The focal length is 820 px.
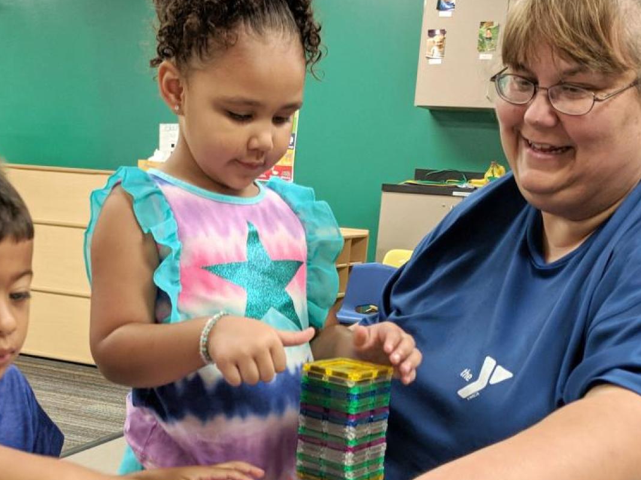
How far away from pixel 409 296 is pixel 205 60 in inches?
20.8

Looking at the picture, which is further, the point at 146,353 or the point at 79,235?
the point at 79,235

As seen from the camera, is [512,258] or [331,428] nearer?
[331,428]

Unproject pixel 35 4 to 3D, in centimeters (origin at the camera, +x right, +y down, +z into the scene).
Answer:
(-237, -196, 661)

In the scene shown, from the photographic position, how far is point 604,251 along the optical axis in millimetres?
1063

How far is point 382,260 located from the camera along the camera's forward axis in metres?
5.19

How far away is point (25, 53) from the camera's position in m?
6.69

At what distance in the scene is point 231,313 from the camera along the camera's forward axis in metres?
1.15

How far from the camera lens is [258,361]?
90 cm

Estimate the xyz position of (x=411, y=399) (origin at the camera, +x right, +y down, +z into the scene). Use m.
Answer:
(0.13, 0.23, 1.20)

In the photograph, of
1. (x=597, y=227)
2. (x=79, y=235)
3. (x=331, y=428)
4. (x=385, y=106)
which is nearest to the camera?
(x=331, y=428)

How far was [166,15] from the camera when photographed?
1181 millimetres

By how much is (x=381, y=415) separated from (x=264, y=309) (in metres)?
0.27

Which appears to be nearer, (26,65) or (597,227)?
(597,227)

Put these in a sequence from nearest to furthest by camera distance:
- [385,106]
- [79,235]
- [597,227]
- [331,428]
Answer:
[331,428]
[597,227]
[79,235]
[385,106]

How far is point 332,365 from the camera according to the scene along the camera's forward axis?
3.24 ft

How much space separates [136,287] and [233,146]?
0.76 ft

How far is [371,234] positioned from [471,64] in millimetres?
1369

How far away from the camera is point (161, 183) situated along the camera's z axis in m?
1.17

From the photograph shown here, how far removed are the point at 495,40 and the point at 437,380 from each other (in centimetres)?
426

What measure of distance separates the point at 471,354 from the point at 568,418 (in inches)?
14.1

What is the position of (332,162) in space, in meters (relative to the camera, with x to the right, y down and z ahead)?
(0.08, -0.56, 5.97)

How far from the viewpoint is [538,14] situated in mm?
1107
